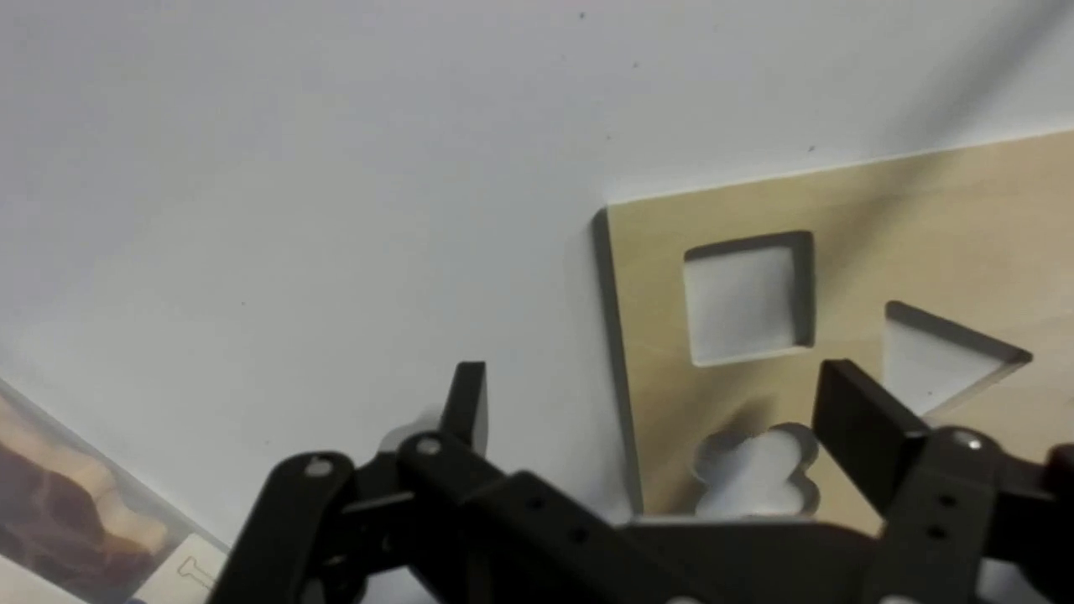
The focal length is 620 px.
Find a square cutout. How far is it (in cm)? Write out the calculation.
Position in the image: (748, 275)
Edge pixels: (686, 307), (814, 290)
Size in pixels = √((814 − 686)² + (307 − 290)²) = 129 px
True size ≈ 3.5 cm
Depth = focal length × true size ÷ size in pixels = 620 × 3.5 ÷ 129 = 16.8 cm
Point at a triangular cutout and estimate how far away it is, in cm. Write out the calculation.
Position in the image: (945, 359)
Edge pixels: (927, 412), (961, 325)
Size in pixels = √((961 − 927)² + (412 − 325)²) = 93 px
True size ≈ 2.7 cm
Depth = focal length × true size ÷ size in pixels = 620 × 2.7 ÷ 93 = 18.0 cm
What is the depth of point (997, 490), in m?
0.100
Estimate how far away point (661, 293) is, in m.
0.171
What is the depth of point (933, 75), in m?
0.151
